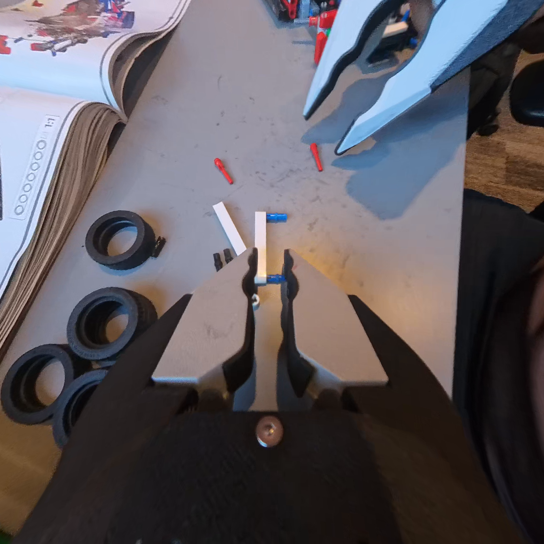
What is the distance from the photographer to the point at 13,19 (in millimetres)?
214

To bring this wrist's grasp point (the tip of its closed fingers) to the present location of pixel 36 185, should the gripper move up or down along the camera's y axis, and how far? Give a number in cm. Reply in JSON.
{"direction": "up", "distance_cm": 4.5}

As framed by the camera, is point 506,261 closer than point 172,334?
No

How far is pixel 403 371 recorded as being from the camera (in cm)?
6.6

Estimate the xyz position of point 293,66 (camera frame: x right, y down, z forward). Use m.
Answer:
(0.021, -0.206, 0.228)

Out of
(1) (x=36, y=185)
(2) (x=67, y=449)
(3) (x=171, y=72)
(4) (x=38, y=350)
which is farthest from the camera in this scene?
(3) (x=171, y=72)

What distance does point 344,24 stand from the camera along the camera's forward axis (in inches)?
5.66

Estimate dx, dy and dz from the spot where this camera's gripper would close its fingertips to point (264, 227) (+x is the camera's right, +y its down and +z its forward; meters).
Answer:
(-0.005, -0.017, 0.014)

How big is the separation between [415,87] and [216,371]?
19.1 cm

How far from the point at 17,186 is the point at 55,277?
0.07 metres

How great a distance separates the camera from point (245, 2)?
0.26 metres

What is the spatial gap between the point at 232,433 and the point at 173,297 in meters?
0.13

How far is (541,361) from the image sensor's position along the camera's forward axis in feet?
0.58

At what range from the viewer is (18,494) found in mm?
127

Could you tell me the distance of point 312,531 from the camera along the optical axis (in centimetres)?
3.8

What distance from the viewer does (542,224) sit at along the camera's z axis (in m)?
0.27

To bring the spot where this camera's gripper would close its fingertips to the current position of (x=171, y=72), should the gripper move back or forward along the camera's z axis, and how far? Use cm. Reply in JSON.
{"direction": "forward", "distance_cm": 7.8}

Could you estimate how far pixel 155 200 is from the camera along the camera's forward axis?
184mm

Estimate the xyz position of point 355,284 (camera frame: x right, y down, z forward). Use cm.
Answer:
(5.8, 0.9, 15.9)

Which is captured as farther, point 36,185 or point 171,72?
point 171,72

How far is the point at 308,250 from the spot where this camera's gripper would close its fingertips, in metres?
0.03

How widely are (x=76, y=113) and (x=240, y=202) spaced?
132mm

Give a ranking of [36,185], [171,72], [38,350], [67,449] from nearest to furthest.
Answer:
[67,449]
[38,350]
[36,185]
[171,72]

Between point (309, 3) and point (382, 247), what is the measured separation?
0.897ft

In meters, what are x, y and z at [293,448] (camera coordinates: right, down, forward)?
(0.004, 0.037, 0.047)

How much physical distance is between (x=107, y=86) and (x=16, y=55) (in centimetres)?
8.1

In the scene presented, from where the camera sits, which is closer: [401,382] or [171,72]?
[401,382]
